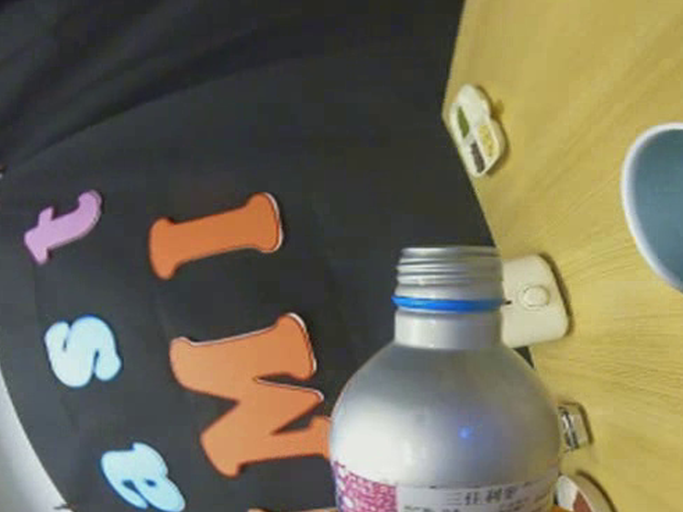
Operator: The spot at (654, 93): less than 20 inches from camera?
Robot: Yep
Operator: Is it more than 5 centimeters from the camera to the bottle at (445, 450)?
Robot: Yep
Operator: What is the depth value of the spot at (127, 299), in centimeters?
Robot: Roughly 85.2 centimeters
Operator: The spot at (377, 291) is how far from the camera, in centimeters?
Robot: Roughly 80.0 centimeters
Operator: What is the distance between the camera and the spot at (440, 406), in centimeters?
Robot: Roughly 9.3 centimeters
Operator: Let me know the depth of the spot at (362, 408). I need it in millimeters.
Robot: Roughly 103 millimeters
